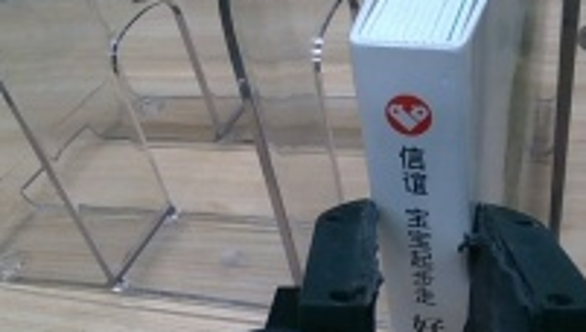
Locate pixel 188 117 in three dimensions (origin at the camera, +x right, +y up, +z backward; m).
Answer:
(-0.054, 0.025, -0.352)

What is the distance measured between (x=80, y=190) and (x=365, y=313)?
0.578ft

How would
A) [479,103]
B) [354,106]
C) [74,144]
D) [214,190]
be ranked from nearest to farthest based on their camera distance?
1. [479,103]
2. [74,144]
3. [214,190]
4. [354,106]

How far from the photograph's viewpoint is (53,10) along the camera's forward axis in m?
0.219

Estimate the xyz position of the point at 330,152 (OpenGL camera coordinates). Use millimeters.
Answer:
(14, 4, -226)

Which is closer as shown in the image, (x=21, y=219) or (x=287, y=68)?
(x=287, y=68)

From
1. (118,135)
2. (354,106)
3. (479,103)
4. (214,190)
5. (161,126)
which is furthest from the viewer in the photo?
(161,126)

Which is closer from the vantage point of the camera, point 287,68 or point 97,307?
point 287,68

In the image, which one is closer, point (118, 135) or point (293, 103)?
point (293, 103)

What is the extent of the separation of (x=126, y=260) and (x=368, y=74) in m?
0.189

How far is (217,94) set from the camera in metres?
0.307

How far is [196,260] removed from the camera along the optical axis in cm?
25.7

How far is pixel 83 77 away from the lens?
9.11 inches

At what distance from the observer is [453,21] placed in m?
0.084

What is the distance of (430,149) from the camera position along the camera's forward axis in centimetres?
9.0

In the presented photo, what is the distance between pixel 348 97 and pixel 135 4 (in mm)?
119

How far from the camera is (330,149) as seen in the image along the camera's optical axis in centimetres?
22.7

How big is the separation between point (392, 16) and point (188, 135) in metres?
0.259

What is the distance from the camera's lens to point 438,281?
10.5 centimetres

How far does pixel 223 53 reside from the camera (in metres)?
0.303

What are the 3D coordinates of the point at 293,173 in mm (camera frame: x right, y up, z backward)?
(1, -2, -195)

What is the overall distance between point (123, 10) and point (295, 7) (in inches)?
3.31
